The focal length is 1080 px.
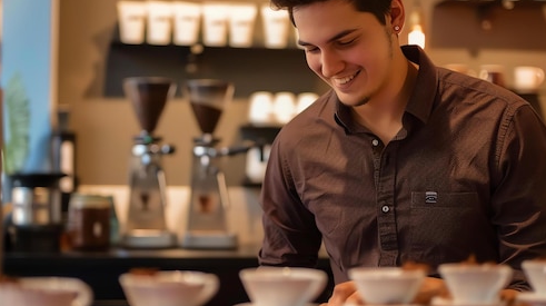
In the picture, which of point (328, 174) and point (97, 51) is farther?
point (97, 51)

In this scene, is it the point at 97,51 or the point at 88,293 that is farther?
the point at 97,51

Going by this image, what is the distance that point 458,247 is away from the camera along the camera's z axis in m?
2.35

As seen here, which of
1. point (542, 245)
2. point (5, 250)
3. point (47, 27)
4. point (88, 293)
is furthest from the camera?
point (47, 27)

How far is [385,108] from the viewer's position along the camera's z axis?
96.8 inches

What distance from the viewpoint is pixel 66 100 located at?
481 cm

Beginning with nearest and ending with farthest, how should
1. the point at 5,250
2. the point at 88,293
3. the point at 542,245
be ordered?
the point at 88,293, the point at 542,245, the point at 5,250

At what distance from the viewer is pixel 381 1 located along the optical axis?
7.68ft

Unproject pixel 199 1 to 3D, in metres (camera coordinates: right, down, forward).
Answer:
(-0.33, -0.69, 4.89)

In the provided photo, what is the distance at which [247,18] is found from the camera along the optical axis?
186 inches

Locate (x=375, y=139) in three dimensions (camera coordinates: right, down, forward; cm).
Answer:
(23, -3, 243)

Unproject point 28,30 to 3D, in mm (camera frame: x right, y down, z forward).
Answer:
(-1070, -535, 4723)

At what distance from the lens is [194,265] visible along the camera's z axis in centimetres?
376

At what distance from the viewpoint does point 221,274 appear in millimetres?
3765

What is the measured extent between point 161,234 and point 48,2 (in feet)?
4.07

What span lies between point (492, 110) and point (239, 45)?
246 cm

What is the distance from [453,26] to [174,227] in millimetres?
1590

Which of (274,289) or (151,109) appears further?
(151,109)

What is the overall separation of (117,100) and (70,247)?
0.98 meters

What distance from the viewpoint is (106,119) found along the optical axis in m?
4.83

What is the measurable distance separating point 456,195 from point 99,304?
170 cm

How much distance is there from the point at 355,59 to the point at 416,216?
386mm

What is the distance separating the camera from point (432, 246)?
2.37 m
